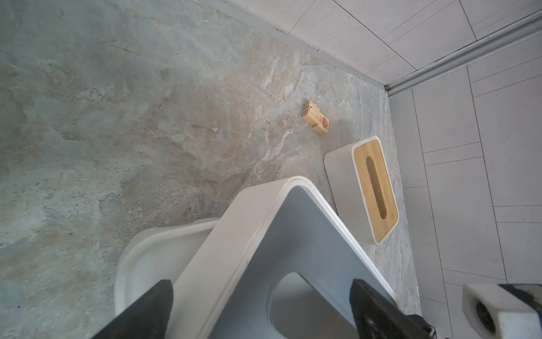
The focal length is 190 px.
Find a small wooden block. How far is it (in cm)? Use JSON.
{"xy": [316, 117], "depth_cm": 35.1}
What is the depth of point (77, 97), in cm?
17.4
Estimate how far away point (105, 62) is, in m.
0.189
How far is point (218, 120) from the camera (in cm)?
25.2
